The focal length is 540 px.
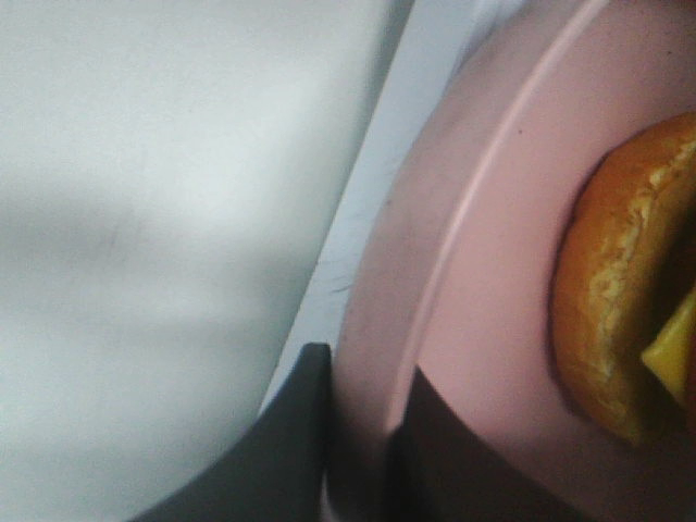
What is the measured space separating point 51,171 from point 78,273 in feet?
0.09

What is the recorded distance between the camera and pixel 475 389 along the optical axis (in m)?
0.14

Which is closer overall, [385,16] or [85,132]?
[85,132]

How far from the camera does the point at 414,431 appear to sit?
0.269ft

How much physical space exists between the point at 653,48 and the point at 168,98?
0.12m

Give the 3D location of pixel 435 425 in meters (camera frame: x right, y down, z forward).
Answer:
(0.013, 0.028, 0.084)

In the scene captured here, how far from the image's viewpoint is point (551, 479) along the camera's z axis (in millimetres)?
163

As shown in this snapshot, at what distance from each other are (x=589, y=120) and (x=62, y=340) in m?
0.15

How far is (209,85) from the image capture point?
0.15m

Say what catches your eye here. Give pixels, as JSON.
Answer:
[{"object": "pink plate", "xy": [479, 273]}]

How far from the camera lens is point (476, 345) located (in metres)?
0.14

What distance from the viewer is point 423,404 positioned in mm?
89

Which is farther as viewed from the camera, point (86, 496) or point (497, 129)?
point (86, 496)

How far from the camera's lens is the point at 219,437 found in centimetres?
17.7

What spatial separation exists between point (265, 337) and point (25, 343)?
6.7 centimetres

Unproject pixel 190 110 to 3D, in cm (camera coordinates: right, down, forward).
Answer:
(-4.3, -3.5, 14.7)

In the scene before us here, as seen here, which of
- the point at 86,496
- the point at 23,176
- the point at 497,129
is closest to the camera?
the point at 497,129

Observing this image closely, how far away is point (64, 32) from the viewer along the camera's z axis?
127mm
